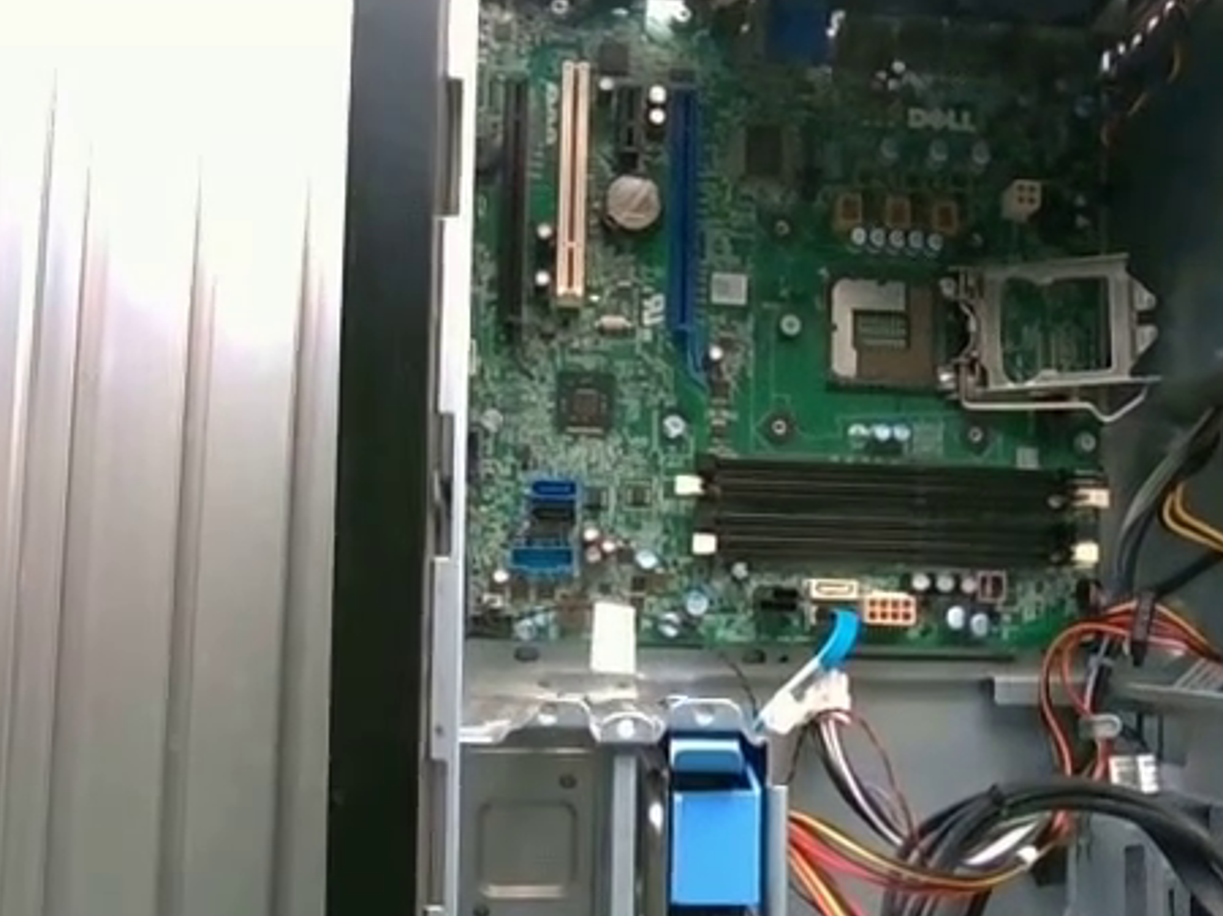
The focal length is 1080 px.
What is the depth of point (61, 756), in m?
0.40
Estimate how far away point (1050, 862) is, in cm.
42.0
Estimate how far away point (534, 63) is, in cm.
40.7
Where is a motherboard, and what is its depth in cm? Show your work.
Pixel: (775, 281)
Opposite edges: (787, 640), (805, 66)
Size in pixels = √((805 - 787)² + (640 - 66)²) = 574 px
Actual size ≈ 22.4 cm
Distance from the camera = focal length × actual size / size in pixels = 1080 × 22.4 / 574 = 42.1 cm
